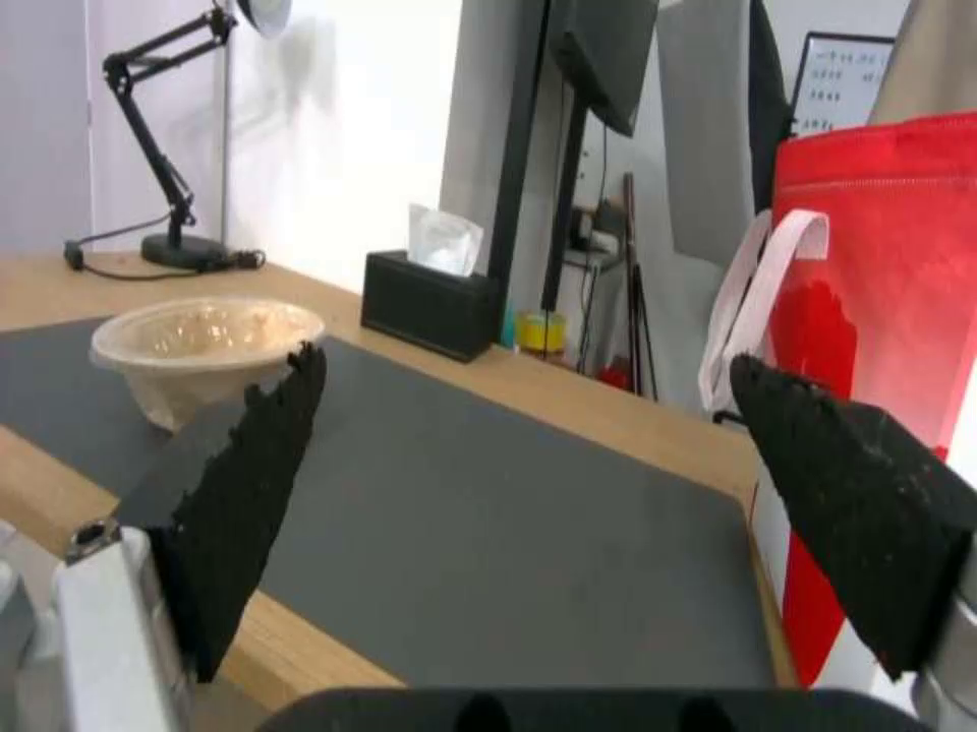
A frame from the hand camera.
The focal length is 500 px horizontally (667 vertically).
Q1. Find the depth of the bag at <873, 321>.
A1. 29 centimeters

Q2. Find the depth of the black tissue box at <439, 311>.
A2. 80 centimeters

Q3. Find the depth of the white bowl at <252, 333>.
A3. 56 centimeters

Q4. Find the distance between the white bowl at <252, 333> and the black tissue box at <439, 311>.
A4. 31 centimeters

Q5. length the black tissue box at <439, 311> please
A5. 23 centimeters

